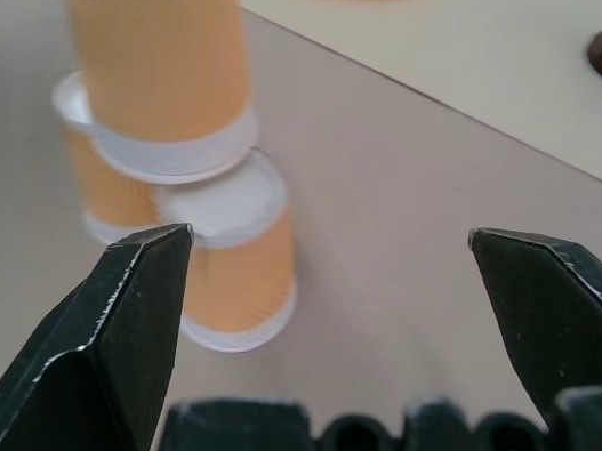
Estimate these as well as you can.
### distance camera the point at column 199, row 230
~176 millimeters.

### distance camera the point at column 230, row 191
~188 millimeters.

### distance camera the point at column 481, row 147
~341 millimeters.

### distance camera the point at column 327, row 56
~398 millimeters.

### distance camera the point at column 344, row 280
~258 millimeters.

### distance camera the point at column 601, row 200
~316 millimeters.

